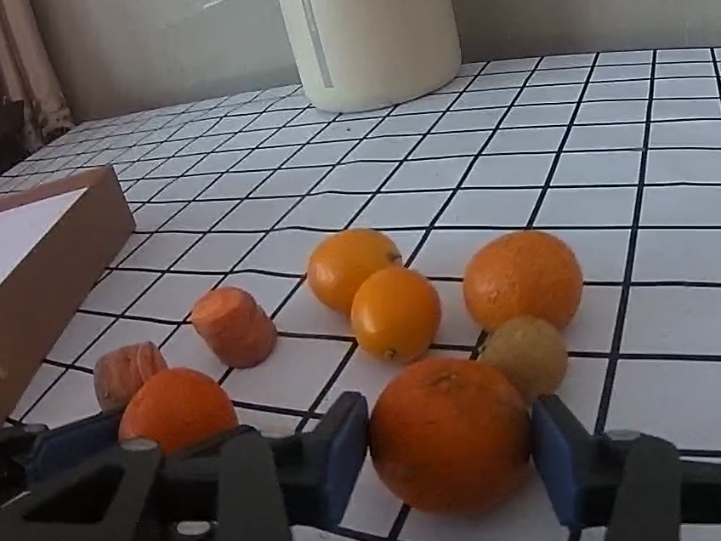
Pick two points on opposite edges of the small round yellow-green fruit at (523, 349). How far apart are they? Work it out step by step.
Real span: about 2.4 cm
Edges: (498, 328), (560, 381)
Span in the image = sqrt((560 - 498)^2 + (381 - 328)^2) = 82 px
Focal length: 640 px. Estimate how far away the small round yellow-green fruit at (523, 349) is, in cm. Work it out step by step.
Depth = focal length * real span / span in the image = 640 * 2.4 / 82 = 18.7 cm
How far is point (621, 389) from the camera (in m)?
0.186
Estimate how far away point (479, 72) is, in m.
0.500
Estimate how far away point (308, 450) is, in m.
0.102
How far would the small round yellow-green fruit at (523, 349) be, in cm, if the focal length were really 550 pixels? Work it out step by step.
Depth = focal length * real span / span in the image = 550 * 2.4 / 82 = 16.1 cm
